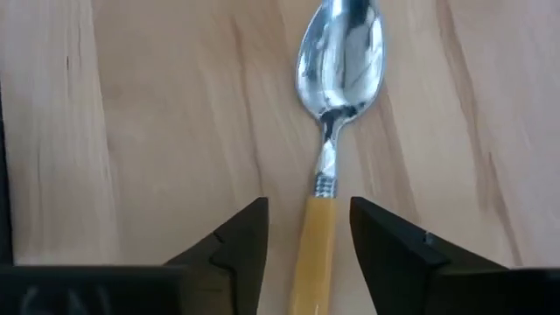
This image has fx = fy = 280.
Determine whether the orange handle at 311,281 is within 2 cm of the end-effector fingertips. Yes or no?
No.
